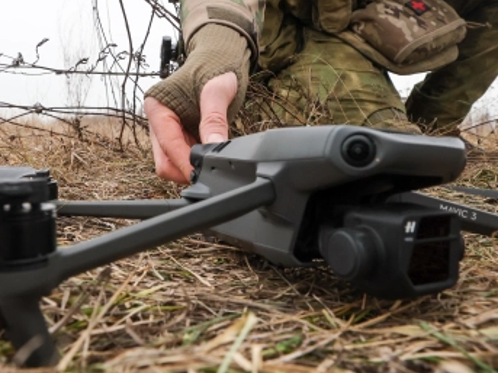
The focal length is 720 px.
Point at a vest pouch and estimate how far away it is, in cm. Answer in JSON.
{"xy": [407, 32], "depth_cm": 99.6}
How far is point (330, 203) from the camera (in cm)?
41.1
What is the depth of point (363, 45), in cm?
102.8
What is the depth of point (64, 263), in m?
0.33
